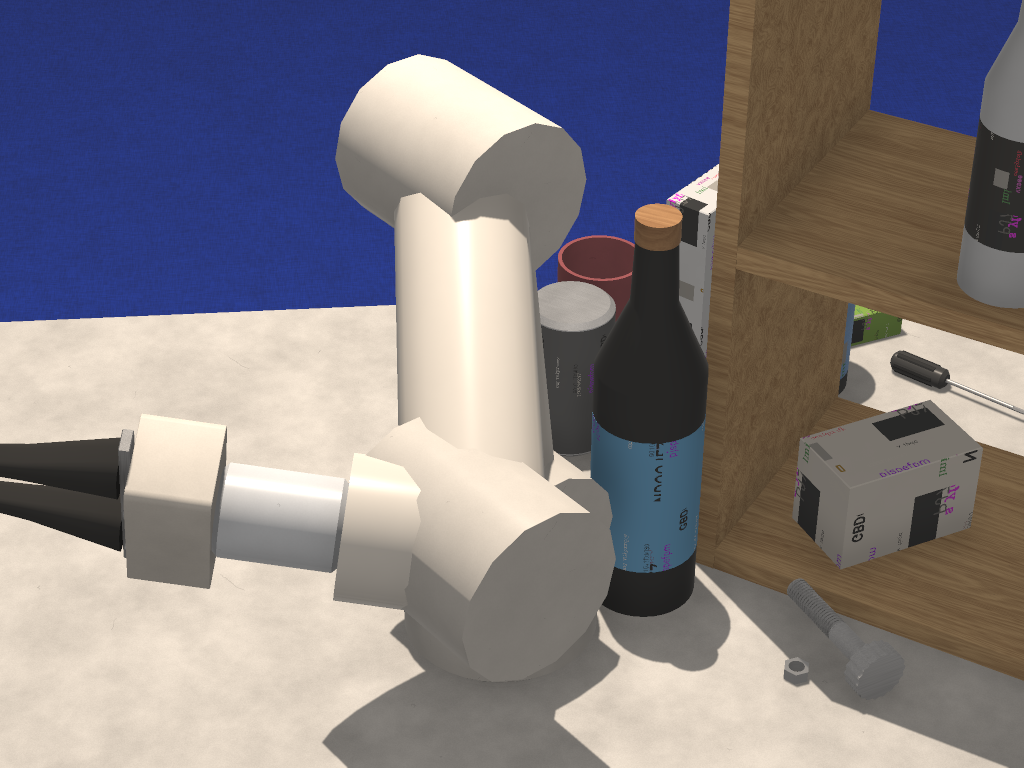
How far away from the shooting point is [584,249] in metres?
1.72

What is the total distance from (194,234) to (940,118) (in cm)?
127.4

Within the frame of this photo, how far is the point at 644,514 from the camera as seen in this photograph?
1.46 meters

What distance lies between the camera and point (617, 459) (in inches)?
56.92

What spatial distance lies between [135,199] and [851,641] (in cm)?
220.4

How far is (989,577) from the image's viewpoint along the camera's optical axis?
1.53 meters

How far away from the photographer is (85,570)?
61.20 inches

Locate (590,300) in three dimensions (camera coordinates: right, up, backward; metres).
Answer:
(0.058, 0.062, -1.623)

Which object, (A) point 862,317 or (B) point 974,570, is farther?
(A) point 862,317

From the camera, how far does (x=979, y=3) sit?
4.05m

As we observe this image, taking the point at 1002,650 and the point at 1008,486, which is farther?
the point at 1008,486

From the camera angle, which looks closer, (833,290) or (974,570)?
(833,290)

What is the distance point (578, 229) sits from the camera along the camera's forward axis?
337.8 cm

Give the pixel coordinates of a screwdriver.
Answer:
(934,375)

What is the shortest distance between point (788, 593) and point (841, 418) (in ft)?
0.71

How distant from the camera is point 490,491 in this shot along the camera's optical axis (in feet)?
3.64

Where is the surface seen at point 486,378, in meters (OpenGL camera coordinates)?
(-0.014, 0.003, -1.164)

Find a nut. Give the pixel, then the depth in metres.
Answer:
(796, 666), 1.470 metres

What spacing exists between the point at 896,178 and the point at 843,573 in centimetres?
27.9
